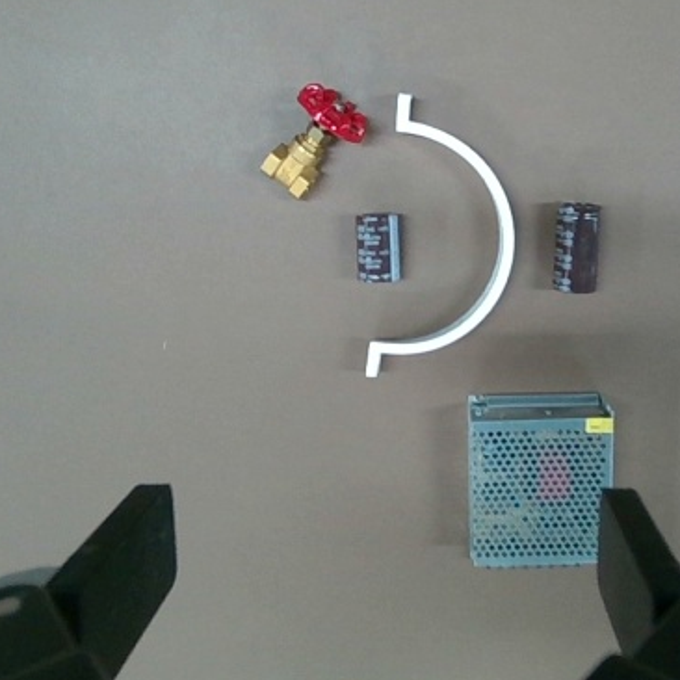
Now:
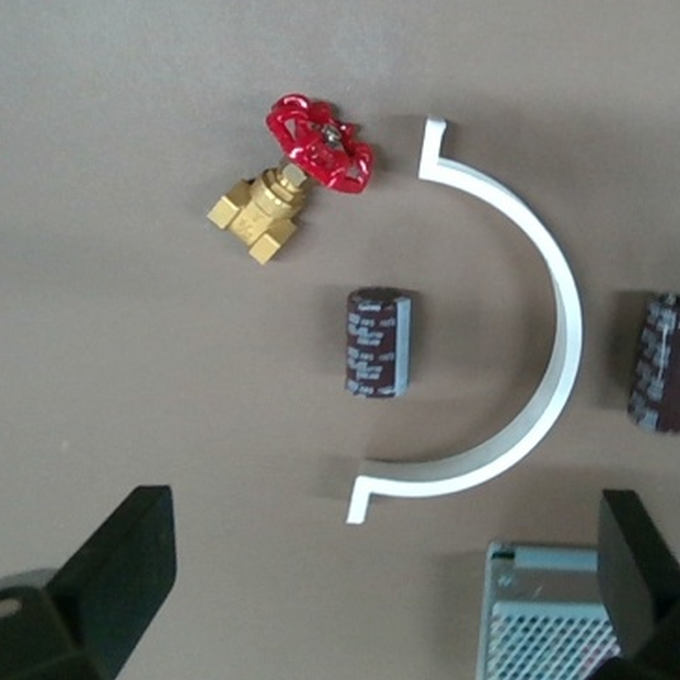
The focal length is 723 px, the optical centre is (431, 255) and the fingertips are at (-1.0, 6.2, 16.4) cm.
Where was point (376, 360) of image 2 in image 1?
[377, 255]
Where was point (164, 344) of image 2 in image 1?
[232, 262]
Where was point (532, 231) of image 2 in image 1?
[476, 164]
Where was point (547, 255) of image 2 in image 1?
[487, 181]
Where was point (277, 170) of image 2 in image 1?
[305, 133]
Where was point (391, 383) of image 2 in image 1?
[388, 271]
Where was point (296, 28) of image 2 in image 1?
[310, 45]
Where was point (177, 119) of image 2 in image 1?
[234, 111]
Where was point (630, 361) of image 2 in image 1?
[552, 251]
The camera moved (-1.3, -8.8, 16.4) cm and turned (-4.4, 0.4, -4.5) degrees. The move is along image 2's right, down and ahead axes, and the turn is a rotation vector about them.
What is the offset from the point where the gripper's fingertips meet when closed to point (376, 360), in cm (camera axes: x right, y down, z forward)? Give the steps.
In image 1: (377, 255)
Lens distortion: small
With the camera's turn undone = (377, 255) rotated by (4.4, -0.4, 4.5) degrees = (374, 195)
Parallax in y = 195 - 360 = -165 px
Pixels from centre = 195 - 255 = -60 px
Depth = (focal length * move down - pixels from centre * move ahead) / parallax = (723 * (-8.8) - (-60) * 16.4) / (-165) = (-6362.4 - (-984)) / (-165) = -5378.4 / (-165) = 32.6 cm
Right of the camera = (x - centre x) * depth / focal length = (376 - 431) * 32.6 / 723 = -2.5 cm
Down from the camera = (y - centre y) * depth / focal length = (360 - 255) * 32.6 / 723 = 4.7 cm
Offset = (right, down, depth) - fingertips = (-2.5, 4.7, 32.6) - (-1.0, 6.2, 16.4) = (-1.5, -1.5, 16.2) cm
Between the fingers? no
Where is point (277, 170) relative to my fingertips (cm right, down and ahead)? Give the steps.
In image 1: (305, 133)
Lens distortion: small
With the camera's turn undone = (305, 133) rotated by (4.4, -0.4, 4.5) degrees = (310, 65)
Parallax in y = 65 - 170 = -105 px
Pixels from centre = 65 - 255 = -190 px
Depth = (focal length * move down - pixels from centre * move ahead) / parallax = (723 * (-8.8) - (-190) * 16.4) / (-105) = (-6362.4 - (-3116)) / (-105) = -3246.4 / (-105) = 30.9 cm
Right of the camera = (x - centre x) * depth / focal length = (277 - 431) * 30.9 / 723 = -6.6 cm
Down from the camera = (y - centre y) * depth / focal length = (170 - 255) * 30.9 / 723 = -3.6 cm
Offset = (right, down, depth) - fingertips = (-6.6, -3.6, 30.9) - (-1.0, 6.2, 16.4) = (-5.6, -9.8, 14.5) cm
Between the fingers? no
